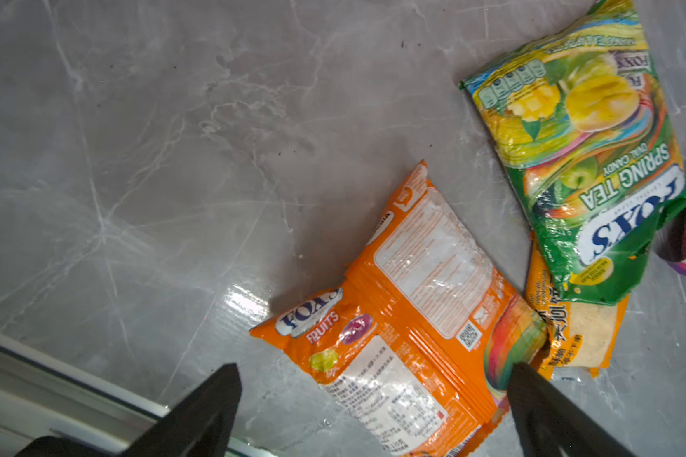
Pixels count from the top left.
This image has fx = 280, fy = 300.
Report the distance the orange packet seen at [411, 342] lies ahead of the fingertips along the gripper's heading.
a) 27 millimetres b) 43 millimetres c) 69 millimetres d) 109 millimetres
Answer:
b) 43 millimetres
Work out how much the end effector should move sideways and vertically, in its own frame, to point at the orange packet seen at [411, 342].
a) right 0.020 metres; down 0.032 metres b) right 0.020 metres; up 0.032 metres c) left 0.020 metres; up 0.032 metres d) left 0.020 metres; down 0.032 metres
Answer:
a) right 0.020 metres; down 0.032 metres
